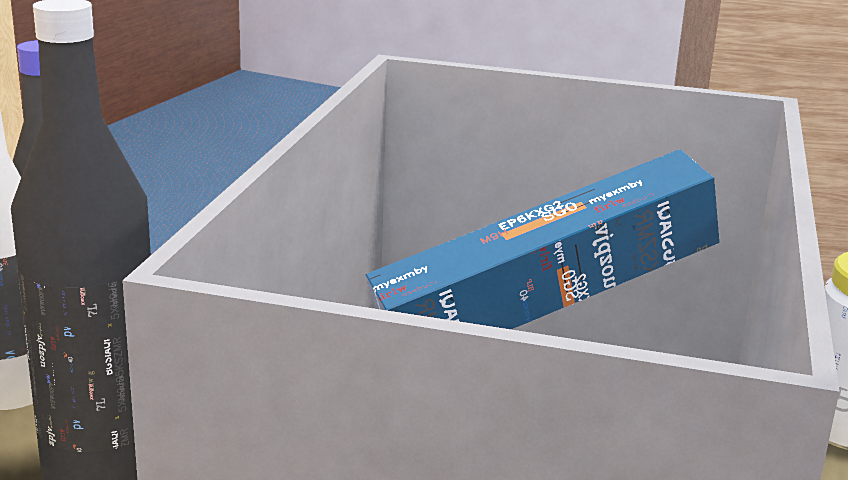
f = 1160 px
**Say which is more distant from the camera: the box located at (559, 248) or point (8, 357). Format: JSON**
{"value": "point (8, 357)"}

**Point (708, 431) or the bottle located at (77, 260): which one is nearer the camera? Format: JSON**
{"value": "point (708, 431)"}

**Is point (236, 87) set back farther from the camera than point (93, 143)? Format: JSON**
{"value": true}

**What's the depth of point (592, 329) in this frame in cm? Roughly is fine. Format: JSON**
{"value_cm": 90}

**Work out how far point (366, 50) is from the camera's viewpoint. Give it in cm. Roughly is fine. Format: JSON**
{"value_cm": 446}

